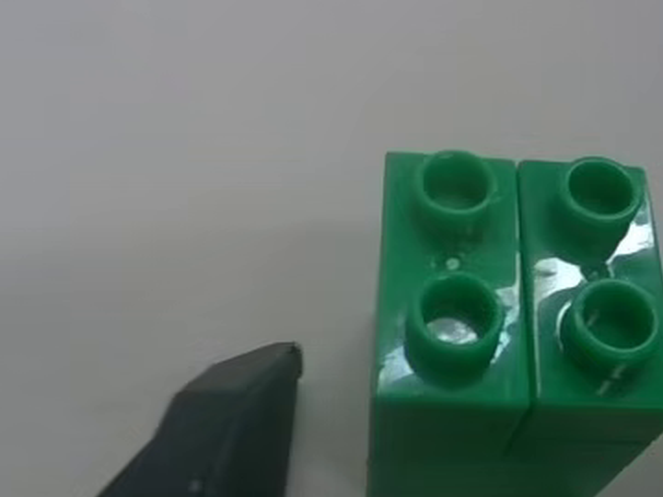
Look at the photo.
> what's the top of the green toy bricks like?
it's shiny and smooth with round hollow studs sticking up.
> What's the depth of the surface at x=190, y=334 in this frame? In mm, please. Answer in a sentence.
Its depth is about 109 millimeters.
> Given 50 millimeters, is the point located at x=525, y=330 nearer the camera than that? Write 1 for yes and 0 for no.
0
> Depth reading at the surface at x=393, y=284? In mm, please. Tell me briefly.
80 millimeters or so.
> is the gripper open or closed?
only one dark finger is clearly in view and it isn't touching the bricks, so it looks open, though i can't be certain.
> Please report how much more distance separates the camera from the surface at x=323, y=378 than from the surface at x=382, y=278. In mm, please. Tell me briefly.
By about 23 millimeters.
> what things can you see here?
green toy bricks, a dark gripper finger, a pale surface
